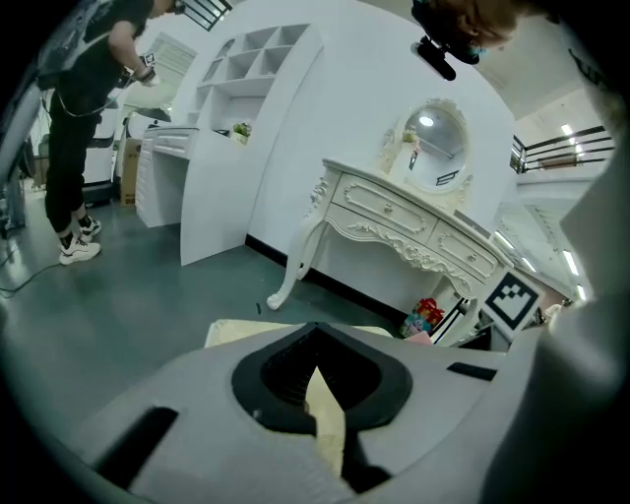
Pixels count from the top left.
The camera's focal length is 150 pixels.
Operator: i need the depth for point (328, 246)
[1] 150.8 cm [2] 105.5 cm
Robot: 2
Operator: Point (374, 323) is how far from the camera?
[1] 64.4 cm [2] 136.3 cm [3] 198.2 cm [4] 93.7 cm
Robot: 4
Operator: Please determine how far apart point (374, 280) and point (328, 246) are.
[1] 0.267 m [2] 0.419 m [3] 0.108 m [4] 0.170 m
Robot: 2
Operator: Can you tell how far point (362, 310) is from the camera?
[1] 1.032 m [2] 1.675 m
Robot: 1
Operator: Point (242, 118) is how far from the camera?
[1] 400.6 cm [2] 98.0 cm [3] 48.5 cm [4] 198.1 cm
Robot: 2
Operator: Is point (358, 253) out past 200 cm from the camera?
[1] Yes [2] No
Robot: 2
